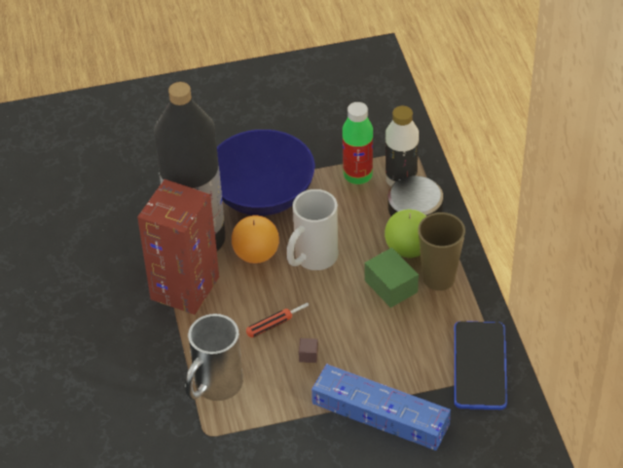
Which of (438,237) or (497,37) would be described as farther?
(497,37)

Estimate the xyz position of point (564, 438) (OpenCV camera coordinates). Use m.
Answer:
(0.508, 0.410, 3.207)

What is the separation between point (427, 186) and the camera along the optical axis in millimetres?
2473

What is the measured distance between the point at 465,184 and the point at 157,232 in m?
1.589

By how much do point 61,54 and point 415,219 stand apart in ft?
6.269

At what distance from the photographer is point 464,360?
7.485 feet

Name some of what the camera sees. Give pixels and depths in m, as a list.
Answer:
- mug (214, 359): 2.183 m

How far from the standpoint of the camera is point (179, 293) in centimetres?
233.7

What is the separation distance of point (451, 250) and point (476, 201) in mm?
1407

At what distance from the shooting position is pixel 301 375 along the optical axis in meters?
2.281

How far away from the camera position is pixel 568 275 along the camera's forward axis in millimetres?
2964

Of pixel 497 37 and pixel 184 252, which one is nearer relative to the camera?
pixel 184 252

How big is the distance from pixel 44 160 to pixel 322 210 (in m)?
0.493

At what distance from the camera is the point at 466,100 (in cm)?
391.4

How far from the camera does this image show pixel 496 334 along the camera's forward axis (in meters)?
2.310

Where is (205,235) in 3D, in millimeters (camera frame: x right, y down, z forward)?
(-153, 2, 2302)

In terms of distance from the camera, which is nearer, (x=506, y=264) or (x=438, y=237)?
(x=438, y=237)

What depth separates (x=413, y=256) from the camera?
7.878ft
